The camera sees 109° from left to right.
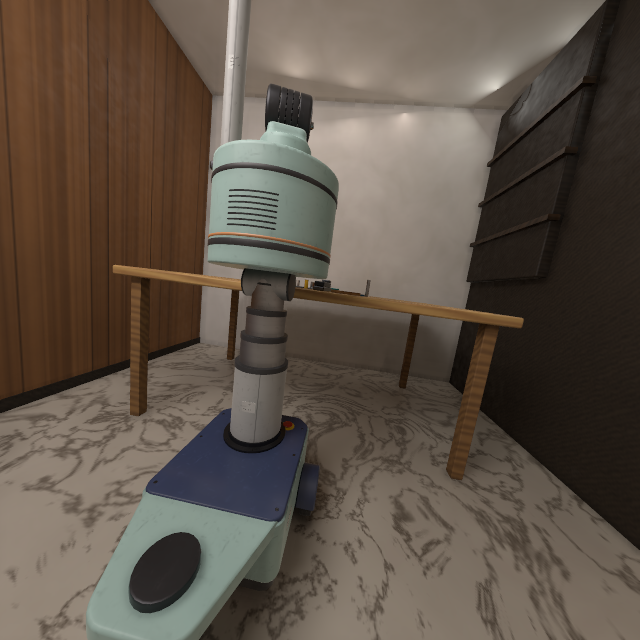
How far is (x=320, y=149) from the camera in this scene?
203.2cm

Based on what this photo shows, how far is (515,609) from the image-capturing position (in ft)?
1.87

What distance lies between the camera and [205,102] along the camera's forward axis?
2.00m

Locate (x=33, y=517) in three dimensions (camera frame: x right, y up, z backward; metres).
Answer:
(-0.803, -0.554, -0.633)

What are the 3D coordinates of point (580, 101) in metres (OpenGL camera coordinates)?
(1.327, 1.113, -1.149)

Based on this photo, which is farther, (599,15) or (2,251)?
(599,15)

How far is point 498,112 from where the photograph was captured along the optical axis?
72.71 inches

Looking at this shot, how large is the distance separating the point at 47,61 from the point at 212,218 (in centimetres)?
140.0

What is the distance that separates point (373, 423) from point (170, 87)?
2.70 metres

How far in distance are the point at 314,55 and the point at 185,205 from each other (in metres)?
1.47

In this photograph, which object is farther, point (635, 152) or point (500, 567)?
point (635, 152)

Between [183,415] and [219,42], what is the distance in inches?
98.18

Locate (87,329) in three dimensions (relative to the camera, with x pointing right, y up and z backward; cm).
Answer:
(-136.2, -5.6, -132.2)

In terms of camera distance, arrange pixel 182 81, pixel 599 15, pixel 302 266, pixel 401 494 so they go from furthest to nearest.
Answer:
pixel 182 81 → pixel 599 15 → pixel 401 494 → pixel 302 266

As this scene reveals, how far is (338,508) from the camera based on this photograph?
773 millimetres

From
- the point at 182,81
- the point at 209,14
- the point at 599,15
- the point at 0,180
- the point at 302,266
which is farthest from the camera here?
the point at 182,81

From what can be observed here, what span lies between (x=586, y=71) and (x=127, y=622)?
97.21 inches

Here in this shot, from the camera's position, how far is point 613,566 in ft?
2.30

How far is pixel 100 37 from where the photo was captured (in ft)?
3.90

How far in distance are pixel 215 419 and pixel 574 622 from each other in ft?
3.59

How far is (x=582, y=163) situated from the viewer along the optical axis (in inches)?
45.38

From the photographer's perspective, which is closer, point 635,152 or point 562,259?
point 635,152

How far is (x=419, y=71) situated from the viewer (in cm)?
161.9
